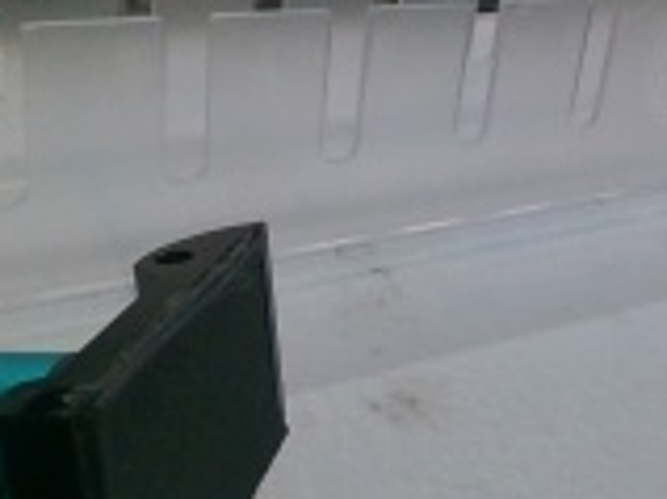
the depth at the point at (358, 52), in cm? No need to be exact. 24 cm
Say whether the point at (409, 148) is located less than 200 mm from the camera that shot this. No
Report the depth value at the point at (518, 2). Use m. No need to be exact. 0.25 m
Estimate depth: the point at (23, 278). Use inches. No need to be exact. 9 in
